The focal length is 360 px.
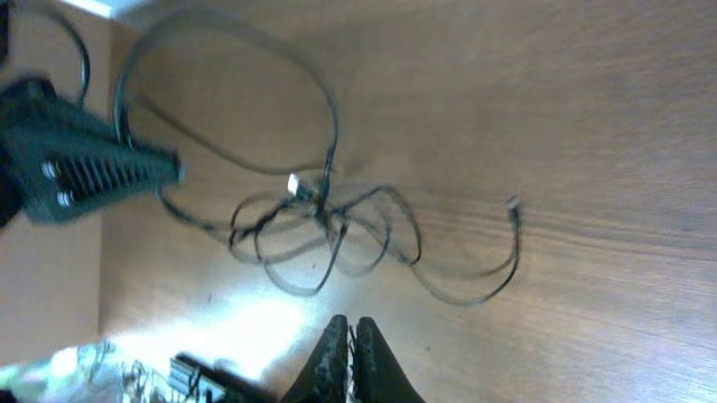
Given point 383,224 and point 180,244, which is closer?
point 383,224

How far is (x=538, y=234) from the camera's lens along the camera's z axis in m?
0.381

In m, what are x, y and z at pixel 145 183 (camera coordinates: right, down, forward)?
(-0.128, -0.011, 0.220)

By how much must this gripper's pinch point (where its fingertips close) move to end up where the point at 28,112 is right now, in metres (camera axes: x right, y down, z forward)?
(-0.176, -0.083, 0.100)

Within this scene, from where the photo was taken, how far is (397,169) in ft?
1.542

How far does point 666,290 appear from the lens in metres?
0.324

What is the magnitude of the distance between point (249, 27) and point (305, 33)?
5.25 inches

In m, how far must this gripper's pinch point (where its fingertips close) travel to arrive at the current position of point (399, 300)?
0.388

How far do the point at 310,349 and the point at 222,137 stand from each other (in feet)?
1.312

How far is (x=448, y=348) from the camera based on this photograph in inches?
16.97

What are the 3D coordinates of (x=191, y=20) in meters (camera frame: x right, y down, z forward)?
(-0.328, -0.360, 0.721)

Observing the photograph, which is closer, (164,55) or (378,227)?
(378,227)

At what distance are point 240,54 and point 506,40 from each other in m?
0.448

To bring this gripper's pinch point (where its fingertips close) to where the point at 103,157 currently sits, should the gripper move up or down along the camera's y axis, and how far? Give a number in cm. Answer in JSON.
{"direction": "up", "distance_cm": 5.9}

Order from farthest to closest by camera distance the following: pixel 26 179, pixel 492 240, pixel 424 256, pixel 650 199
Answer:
pixel 424 256
pixel 492 240
pixel 650 199
pixel 26 179

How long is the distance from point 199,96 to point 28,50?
41.6 centimetres

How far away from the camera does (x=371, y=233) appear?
0.490 metres

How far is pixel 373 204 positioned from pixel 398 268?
0.294 ft

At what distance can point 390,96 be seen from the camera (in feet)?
1.563

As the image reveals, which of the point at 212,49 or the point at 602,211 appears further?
the point at 212,49

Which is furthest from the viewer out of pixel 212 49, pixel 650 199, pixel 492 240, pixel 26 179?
pixel 212 49

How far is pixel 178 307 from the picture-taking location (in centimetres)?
72.9

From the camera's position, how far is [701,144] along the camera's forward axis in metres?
0.313

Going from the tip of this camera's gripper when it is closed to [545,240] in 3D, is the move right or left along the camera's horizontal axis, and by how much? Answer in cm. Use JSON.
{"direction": "right", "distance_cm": 19.8}

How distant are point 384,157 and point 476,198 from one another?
13.1 cm

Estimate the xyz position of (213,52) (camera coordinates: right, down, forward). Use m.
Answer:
(-0.266, -0.279, 0.679)

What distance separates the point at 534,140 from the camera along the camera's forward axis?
1.258 feet
